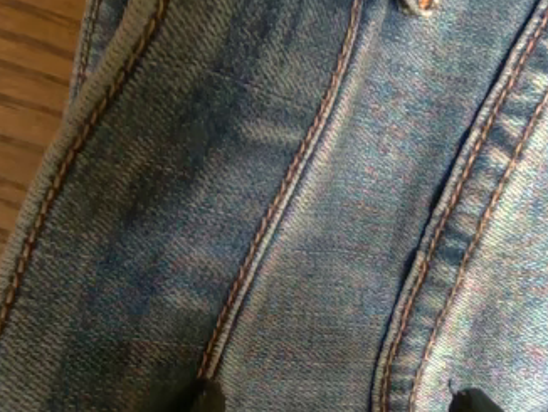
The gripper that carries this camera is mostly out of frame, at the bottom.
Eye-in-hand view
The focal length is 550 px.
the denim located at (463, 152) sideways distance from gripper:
Right 29 mm
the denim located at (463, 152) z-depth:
124 mm
